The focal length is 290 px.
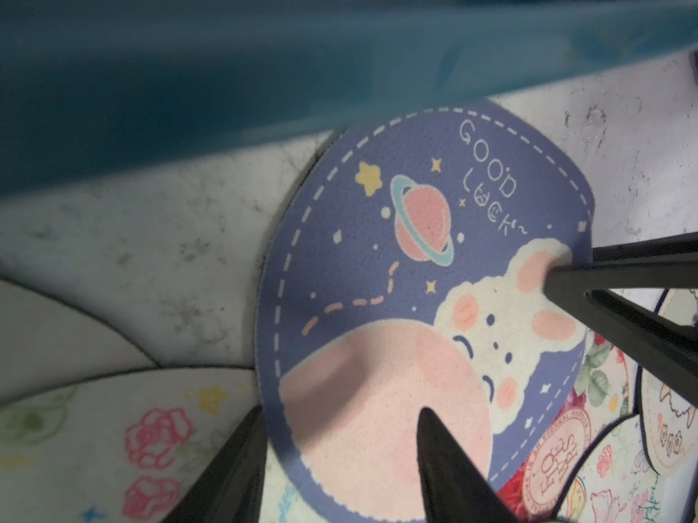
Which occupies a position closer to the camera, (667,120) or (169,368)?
(169,368)

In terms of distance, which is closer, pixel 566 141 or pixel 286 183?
pixel 286 183

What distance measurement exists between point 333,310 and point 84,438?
7.5 cm

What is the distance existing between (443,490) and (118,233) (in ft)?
0.342

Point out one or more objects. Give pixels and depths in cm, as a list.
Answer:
- floral coaster (70, 430): 7.7 cm

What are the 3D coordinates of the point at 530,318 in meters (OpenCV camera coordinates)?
(0.090, 0.027, 0.146)

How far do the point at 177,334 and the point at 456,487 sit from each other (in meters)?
0.081

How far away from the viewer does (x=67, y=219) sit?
73mm

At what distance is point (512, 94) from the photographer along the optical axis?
5.19 inches

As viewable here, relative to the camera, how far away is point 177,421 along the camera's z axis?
88 mm

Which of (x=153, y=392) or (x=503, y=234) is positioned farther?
(x=503, y=234)

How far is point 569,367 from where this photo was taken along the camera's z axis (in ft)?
0.542

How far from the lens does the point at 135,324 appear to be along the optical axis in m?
0.081

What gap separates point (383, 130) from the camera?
4.02 inches

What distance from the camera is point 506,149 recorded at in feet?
0.423

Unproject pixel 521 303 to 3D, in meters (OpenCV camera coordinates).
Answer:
(0.083, 0.019, 0.142)

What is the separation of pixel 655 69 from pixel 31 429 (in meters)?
0.337

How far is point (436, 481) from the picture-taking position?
0.080m
